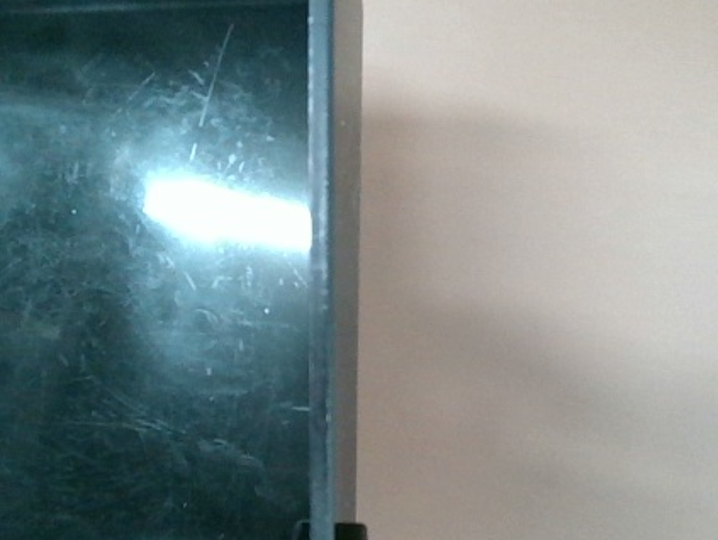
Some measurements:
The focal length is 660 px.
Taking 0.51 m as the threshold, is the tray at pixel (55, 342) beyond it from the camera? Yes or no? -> No.
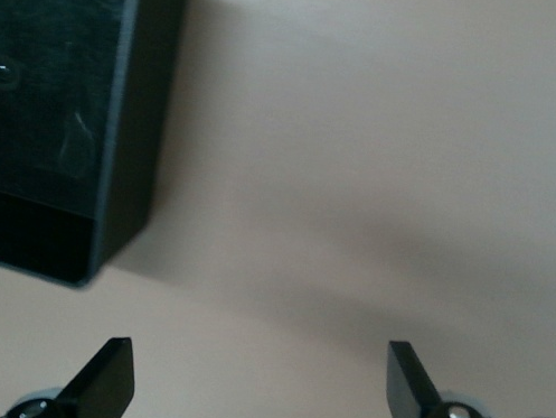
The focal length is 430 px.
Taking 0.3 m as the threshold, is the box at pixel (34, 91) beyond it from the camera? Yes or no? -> Yes.
